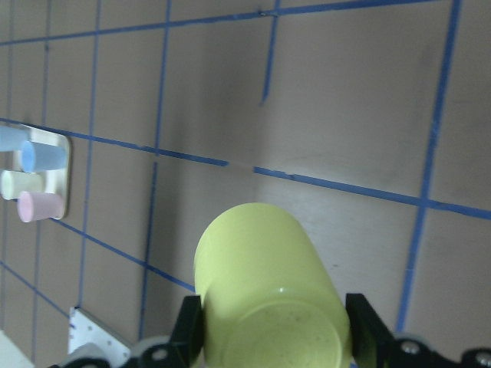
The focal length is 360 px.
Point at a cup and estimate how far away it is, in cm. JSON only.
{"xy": [36, 206], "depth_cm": 86.3}
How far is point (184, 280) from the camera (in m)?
0.67
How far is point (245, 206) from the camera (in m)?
0.19
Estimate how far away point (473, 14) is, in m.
0.39
